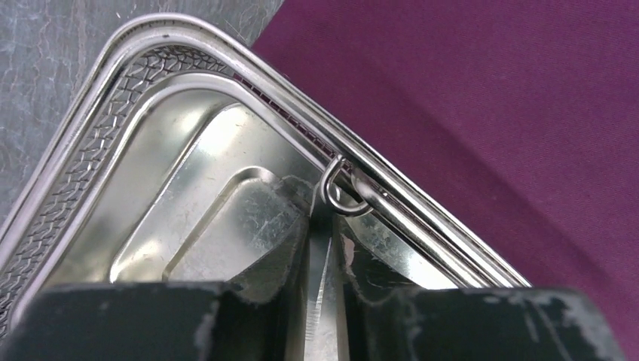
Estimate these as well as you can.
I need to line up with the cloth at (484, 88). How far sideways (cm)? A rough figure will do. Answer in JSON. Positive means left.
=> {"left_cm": -7}
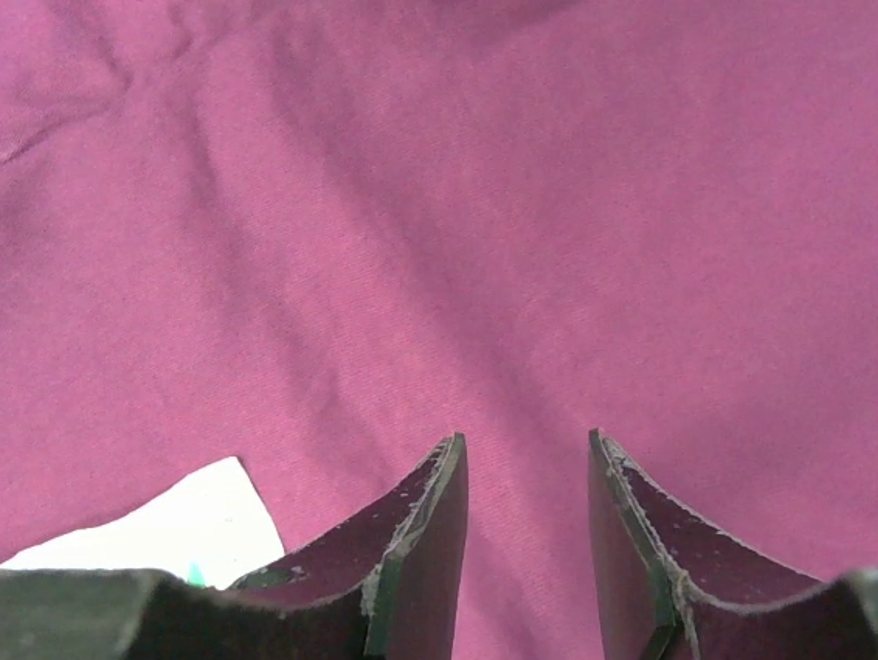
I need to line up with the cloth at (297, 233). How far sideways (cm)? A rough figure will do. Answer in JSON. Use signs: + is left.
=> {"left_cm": 8}
